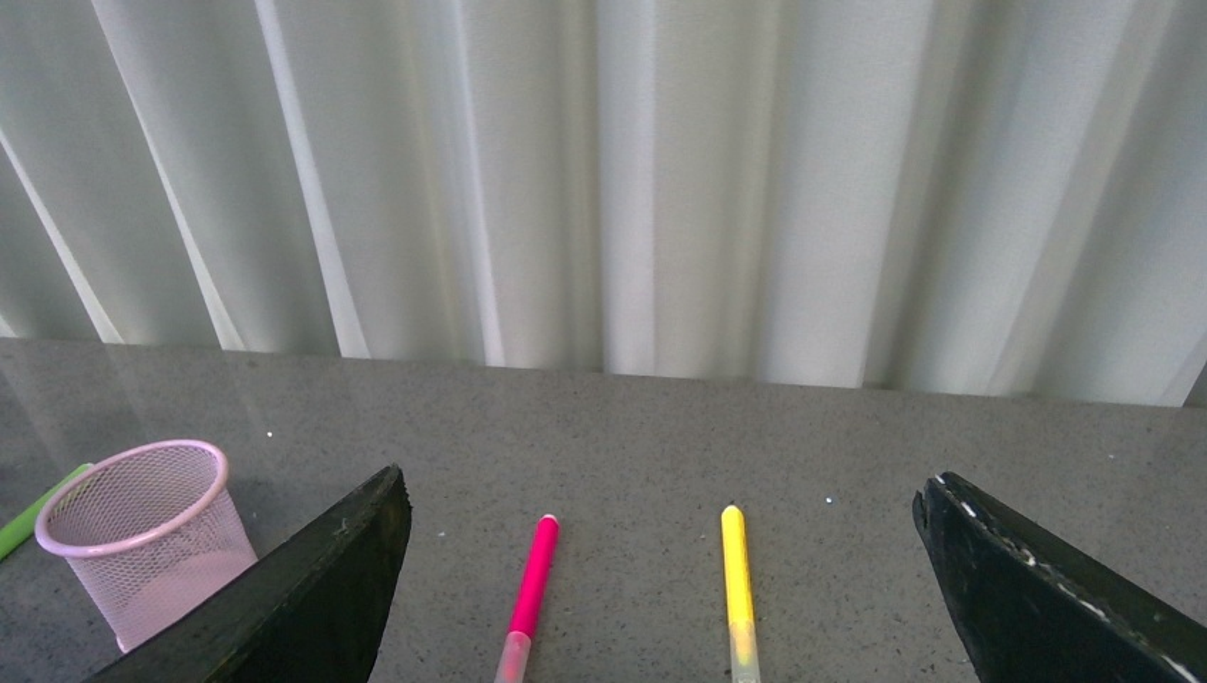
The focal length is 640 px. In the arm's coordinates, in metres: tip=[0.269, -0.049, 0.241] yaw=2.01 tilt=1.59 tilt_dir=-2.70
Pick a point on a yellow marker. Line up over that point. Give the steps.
Yellow marker: pixel (743, 650)
Going straight down, the gripper lands: below the picture
Offset right in the picture ≈ 0.064 m
Offset up in the picture ≈ 0.182 m
Picture right, in the arm's axes = (cos(yaw), sin(yaw)) = (cos(2.01), sin(2.01)) = (-0.425, 0.905)
Picture up, in the arm's axes = (-sin(yaw), cos(yaw)) = (-0.905, -0.425)
Move = offset right * picture right + offset up * picture up = 0.064 * (-0.425, 0.905) + 0.182 * (-0.905, -0.425) = (-0.192, -0.019) m
Goal = tip + move = (0.269, -0.049) + (-0.192, -0.019) = (0.077, -0.068) m
Distance to move = sqrt((-0.192)^2 + (-0.019)^2) = 0.193 m
Lined up before the move (within 0.02 m)? 0.193 >= 0.02, so no
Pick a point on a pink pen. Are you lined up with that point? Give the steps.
Pink pen: pixel (521, 629)
Going straight down, the gripper lands: below the picture
Offset right in the picture ≈ -0.076 m
Offset up in the picture ≈ 0.193 m
Picture right, in the arm's axes = (cos(yaw), sin(yaw)) = (cos(2.01), sin(2.01)) = (-0.425, 0.905)
Picture up, in the arm's axes = (-sin(yaw), cos(yaw)) = (-0.905, -0.425)
Move = offset right * picture right + offset up * picture up = -0.076 * (-0.425, 0.905) + 0.193 * (-0.905, -0.425) = (-0.142, -0.151) m
Goal = tip + move = (0.269, -0.049) + (-0.142, -0.151) = (0.127, -0.200) m
Distance to move = sqrt((-0.142)^2 + (-0.151)^2) = 0.207 m
Lined up (within 0.02 m)? 0.207 >= 0.02, so no
